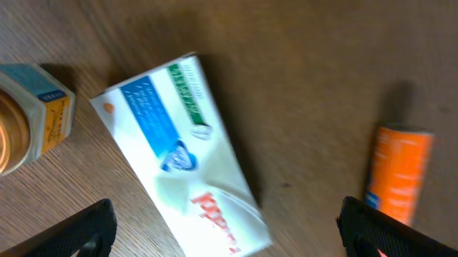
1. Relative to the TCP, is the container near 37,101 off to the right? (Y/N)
N
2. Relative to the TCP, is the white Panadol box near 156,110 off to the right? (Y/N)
N
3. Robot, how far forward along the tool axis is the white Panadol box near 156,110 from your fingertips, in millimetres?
approximately 33 mm
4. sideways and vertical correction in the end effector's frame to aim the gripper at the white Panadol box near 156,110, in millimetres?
left: 34 mm / up: 31 mm
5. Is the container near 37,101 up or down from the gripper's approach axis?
up
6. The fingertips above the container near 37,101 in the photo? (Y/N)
N
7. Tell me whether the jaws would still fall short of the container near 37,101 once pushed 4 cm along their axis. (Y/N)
N
